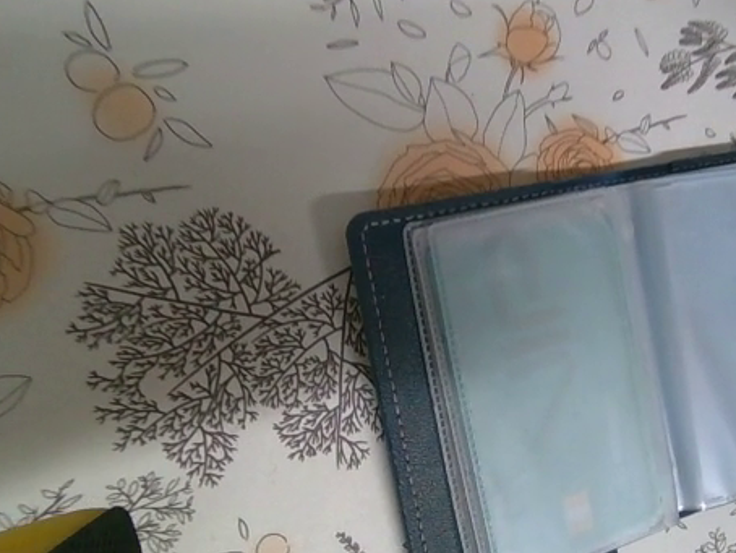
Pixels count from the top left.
Should the gripper move right or left so that it ends up closer to the card holder near 605,351?
Options: right | left
right
What's the sideways direction that gets the gripper clear of the teal credit card?
Options: right | left
left
